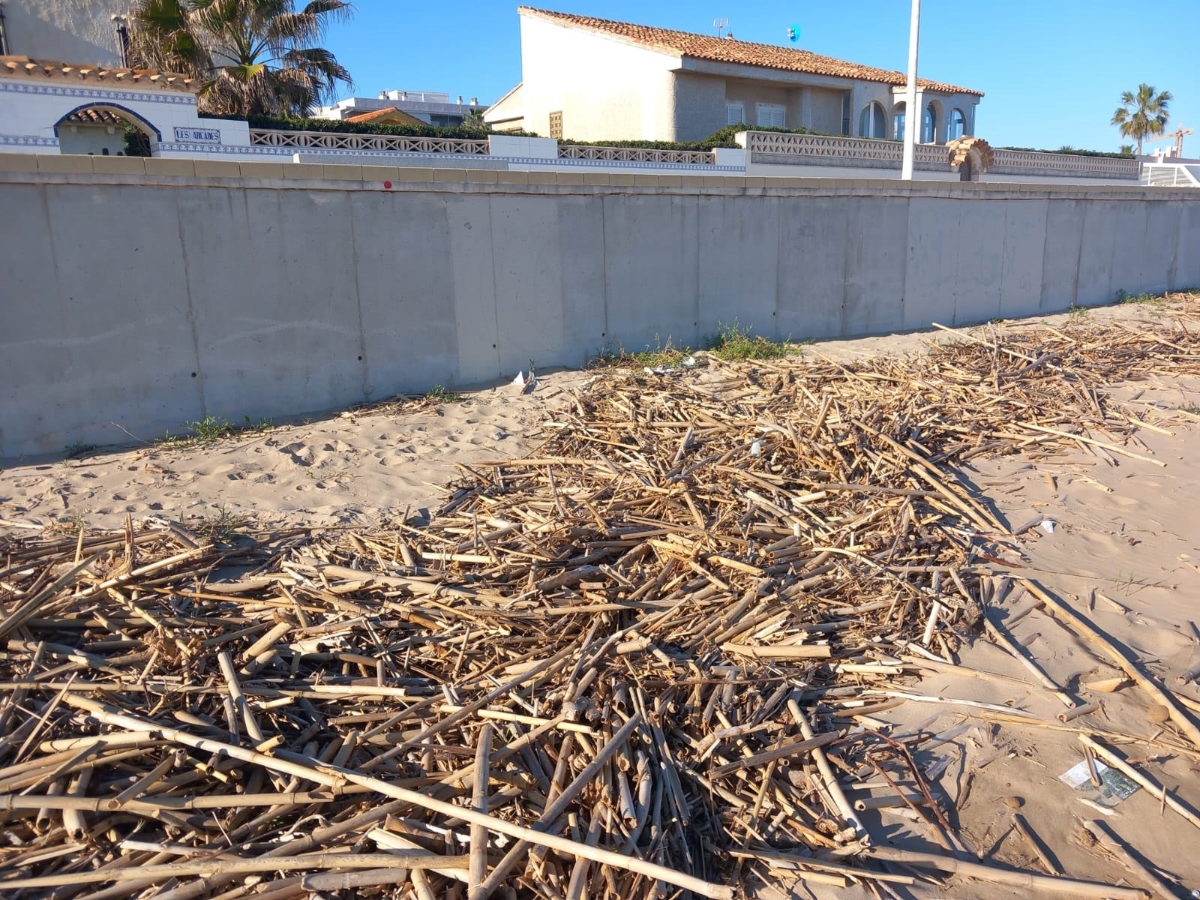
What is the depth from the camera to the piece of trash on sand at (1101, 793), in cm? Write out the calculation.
Edges: (1059, 777), (1139, 788)
Physical span across the line of sight ≈ 33.5 cm
Span in the image = √((1139 − 1059)² + (788 − 777)²) = 81 px
Focal length ≈ 880 px
Distance from the camera = focal length × physical span / span in the image = 880 × 33.5 / 81 = 364.0 cm
